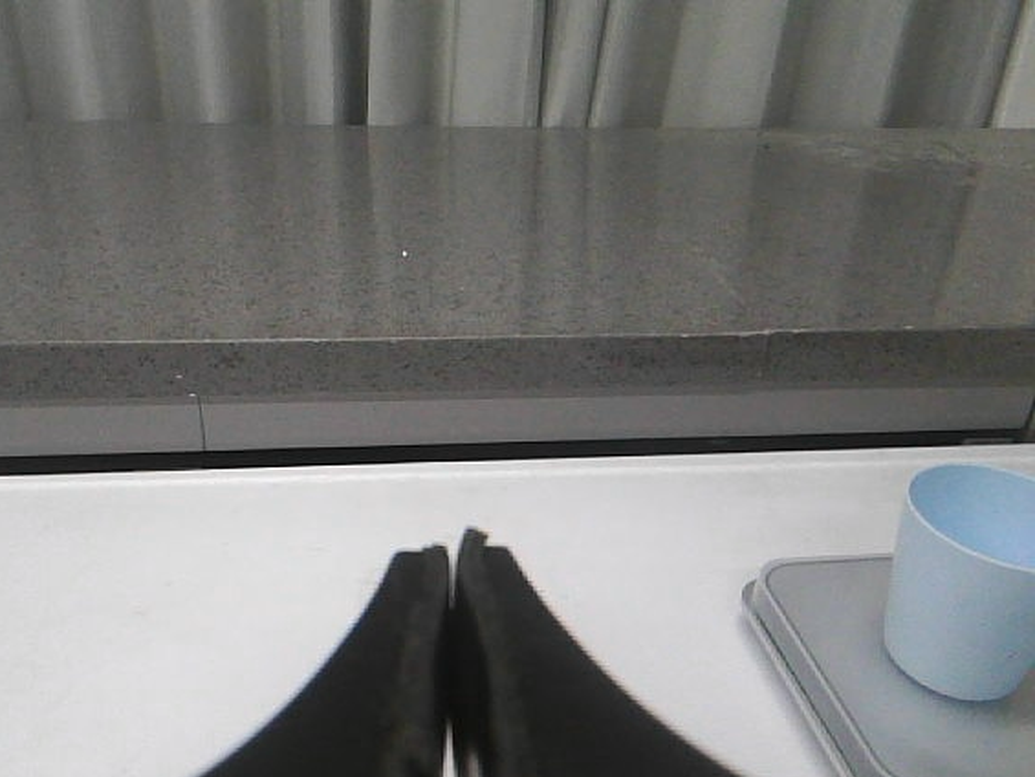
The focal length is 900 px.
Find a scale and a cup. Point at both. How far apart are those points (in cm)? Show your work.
Scale: at (935, 768), depth ≈ 36.6 cm
Cup: at (958, 612), depth ≈ 37.0 cm
Difference in the image plane ≈ 6.3 cm
Depth difference = 37.0 - 36.6 = 0.4 cm
Distance = √(difference in the image plane² + depth difference²) = √(6.3² + 0.4²) = 6.3 cm
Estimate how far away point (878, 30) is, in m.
1.127
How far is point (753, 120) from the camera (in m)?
1.155
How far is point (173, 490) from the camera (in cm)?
58.1
